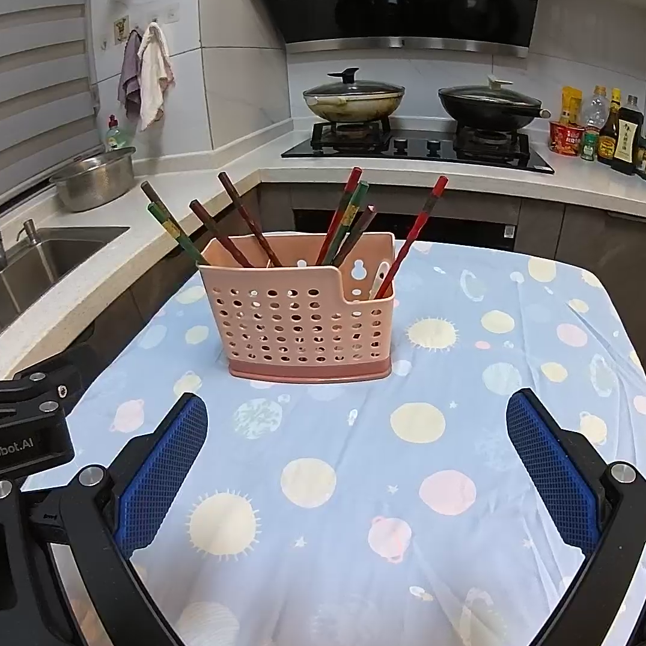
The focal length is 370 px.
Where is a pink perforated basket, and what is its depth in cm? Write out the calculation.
Pixel: (300, 321)
Endpoints: (212, 309), (392, 307)
Apparent span = √((392 - 212)² + (309 - 307)²) = 180 px
True span ≈ 17.7 cm
Depth = focal length × true span / apparent span = 370 × 17.7 / 180 = 36.4 cm
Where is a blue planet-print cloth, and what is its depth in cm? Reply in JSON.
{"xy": [354, 524], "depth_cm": 26.1}
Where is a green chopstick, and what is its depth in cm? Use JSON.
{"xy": [157, 210], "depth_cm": 27.0}
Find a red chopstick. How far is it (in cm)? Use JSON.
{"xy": [440, 182], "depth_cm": 33.6}
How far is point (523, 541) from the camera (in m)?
0.233
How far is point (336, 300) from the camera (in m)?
0.335
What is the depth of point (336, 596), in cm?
20.9
